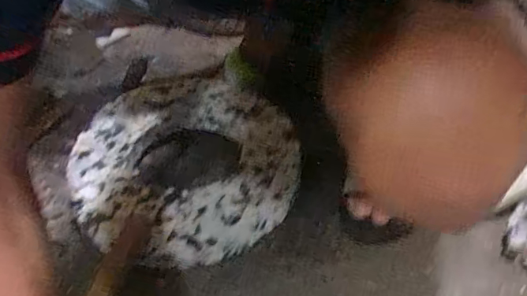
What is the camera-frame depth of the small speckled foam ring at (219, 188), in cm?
67.8
